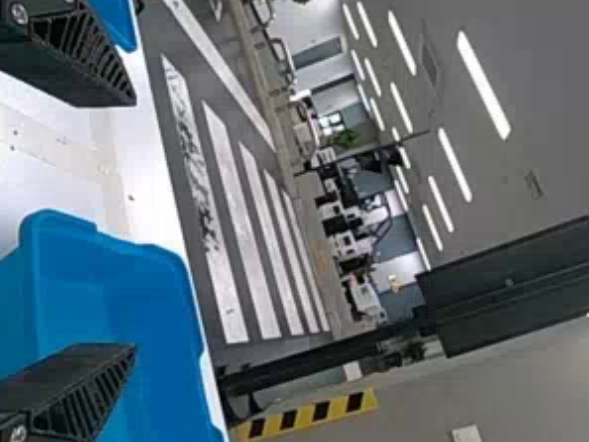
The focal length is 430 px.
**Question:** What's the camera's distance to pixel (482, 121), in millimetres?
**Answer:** 4916 mm

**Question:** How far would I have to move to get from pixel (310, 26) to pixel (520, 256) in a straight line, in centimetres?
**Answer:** 613.9 cm

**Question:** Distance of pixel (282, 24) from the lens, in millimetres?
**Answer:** 6836 mm

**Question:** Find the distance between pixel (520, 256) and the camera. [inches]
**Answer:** 64.7 in

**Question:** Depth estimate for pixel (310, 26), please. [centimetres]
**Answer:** 682.9 cm

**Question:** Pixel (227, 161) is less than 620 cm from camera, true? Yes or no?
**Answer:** Yes

